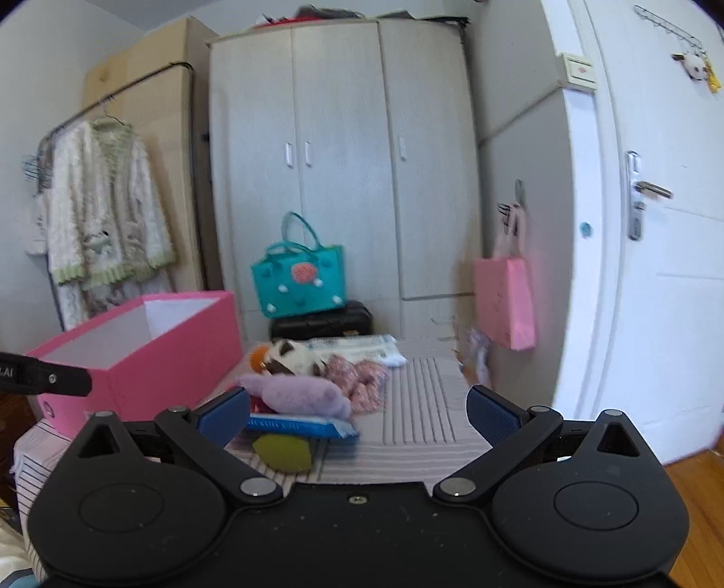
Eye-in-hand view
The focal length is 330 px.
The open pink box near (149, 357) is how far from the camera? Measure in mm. Roughly 306mm
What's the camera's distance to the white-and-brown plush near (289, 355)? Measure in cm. Roughly 38cm
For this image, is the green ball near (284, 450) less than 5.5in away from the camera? No
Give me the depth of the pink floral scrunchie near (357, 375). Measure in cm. Roughly 39cm
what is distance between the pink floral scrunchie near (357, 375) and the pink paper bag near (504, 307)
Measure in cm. Roughly 70cm
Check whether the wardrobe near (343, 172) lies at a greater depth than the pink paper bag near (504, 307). Yes
